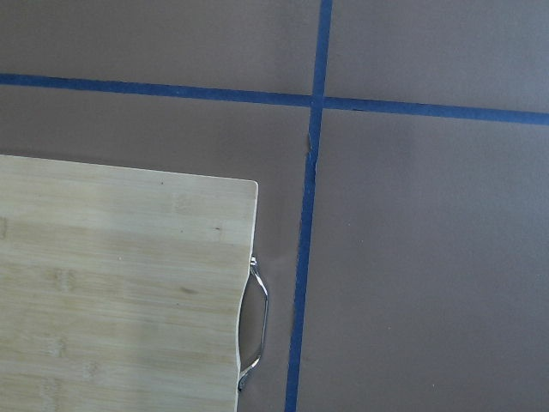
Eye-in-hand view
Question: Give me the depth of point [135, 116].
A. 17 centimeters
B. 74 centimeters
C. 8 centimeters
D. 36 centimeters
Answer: D

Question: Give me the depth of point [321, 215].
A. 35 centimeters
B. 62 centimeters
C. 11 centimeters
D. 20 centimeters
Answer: A

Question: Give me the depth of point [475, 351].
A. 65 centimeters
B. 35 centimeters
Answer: B

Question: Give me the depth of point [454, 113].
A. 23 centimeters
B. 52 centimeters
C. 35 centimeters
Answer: C

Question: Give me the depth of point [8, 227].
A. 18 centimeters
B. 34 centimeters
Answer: B

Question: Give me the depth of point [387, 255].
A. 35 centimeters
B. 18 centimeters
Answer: A

